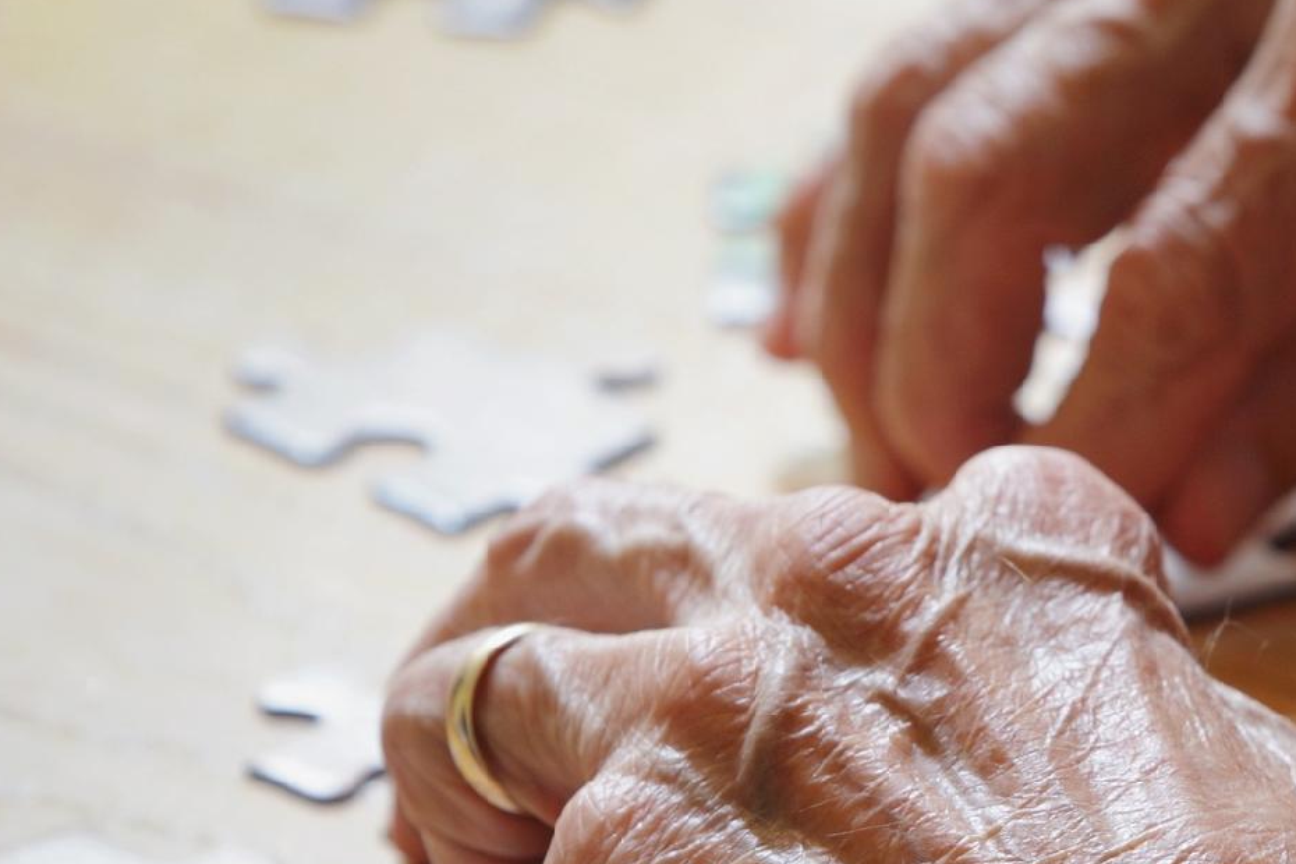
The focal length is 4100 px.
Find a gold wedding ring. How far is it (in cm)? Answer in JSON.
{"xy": [463, 715], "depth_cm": 36.7}
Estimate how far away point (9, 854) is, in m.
0.389
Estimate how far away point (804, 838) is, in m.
0.345
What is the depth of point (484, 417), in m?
0.454
